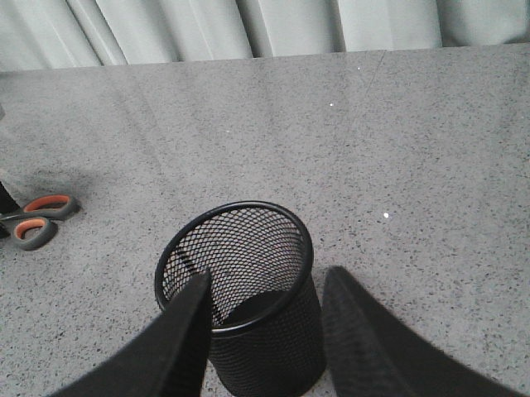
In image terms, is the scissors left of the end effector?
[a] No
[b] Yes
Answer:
b
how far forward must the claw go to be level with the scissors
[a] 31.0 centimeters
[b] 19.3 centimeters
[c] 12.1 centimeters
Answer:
a
